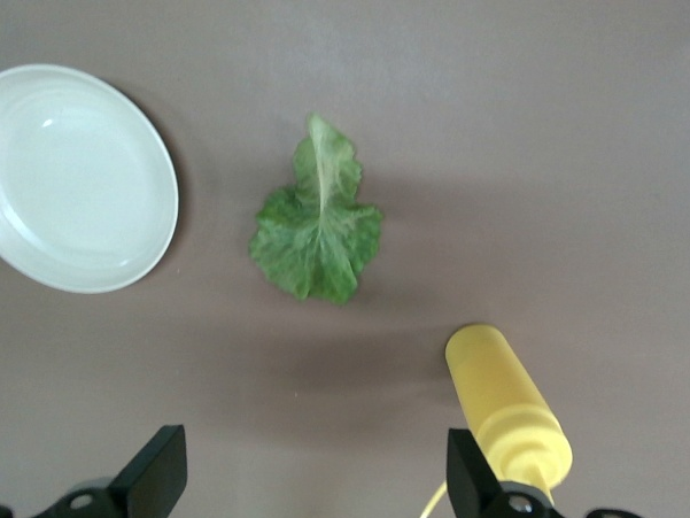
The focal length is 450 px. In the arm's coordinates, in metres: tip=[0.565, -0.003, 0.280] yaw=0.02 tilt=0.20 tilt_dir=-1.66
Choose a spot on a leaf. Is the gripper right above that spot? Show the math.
Leaf: at (316, 240)
Where the gripper would land: (342, 253)
Gap right in the picture: about -0.024 m
Gap up in the picture: about 0.012 m
Picture right, in the arm's axes = (cos(yaw), sin(yaw)) = (cos(0.02), sin(0.02)) = (1.000, 0.020)
Picture up, in the arm's axes = (-sin(yaw), cos(yaw)) = (-0.020, 1.000)
Move = gap right * picture right + gap up * picture up = -0.024 * (1.000, 0.020) + 0.012 * (-0.020, 1.000) = (-0.024, 0.012) m
New position = tip + move = (0.565, -0.003) + (-0.024, 0.012) = (0.541, 0.009) m
Length of the move = sqrt((-0.024)^2 + 0.012^2) = 0.027 m
Lined up (within 0.02 m)? 0.027 >= 0.02, so no
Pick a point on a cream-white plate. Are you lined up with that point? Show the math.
Cream-white plate: at (78, 180)
Where the gripper would land: (342, 253)
Gap right in the picture: about -0.245 m
Gap up in the picture: about 0.069 m
Picture right, in the arm's axes = (cos(yaw), sin(yaw)) = (cos(0.02), sin(0.02)) = (1.000, 0.020)
Picture up, in the arm's axes = (-sin(yaw), cos(yaw)) = (-0.020, 1.000)
Move = gap right * picture right + gap up * picture up = -0.245 * (1.000, 0.020) + 0.069 * (-0.020, 1.000) = (-0.246, 0.064) m
New position = tip + move = (0.565, -0.003) + (-0.246, 0.064) = (0.319, 0.061) m
Length of the move = sqrt((-0.246)^2 + 0.064^2) = 0.254 m
Lined up (within 0.02 m)? 0.254 >= 0.02, so no
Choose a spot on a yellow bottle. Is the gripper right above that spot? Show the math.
Yellow bottle: at (514, 427)
Where the gripper would land: (342, 253)
Gap right in the picture: about 0.121 m
Gap up in the picture: about -0.084 m
Picture right, in the arm's axes = (cos(yaw), sin(yaw)) = (cos(0.02), sin(0.02)) = (1.000, 0.020)
Picture up, in the arm's axes = (-sin(yaw), cos(yaw)) = (-0.020, 1.000)
Move = gap right * picture right + gap up * picture up = 0.121 * (1.000, 0.020) + (-0.084) * (-0.020, 1.000) = (0.123, -0.082) m
New position = tip + move = (0.565, -0.003) + (0.123, -0.082) = (0.688, -0.085) m
Length of the move = sqrt(0.123^2 + (-0.082)^2) = 0.148 m
Lined up (within 0.02 m)? 0.148 >= 0.02, so no
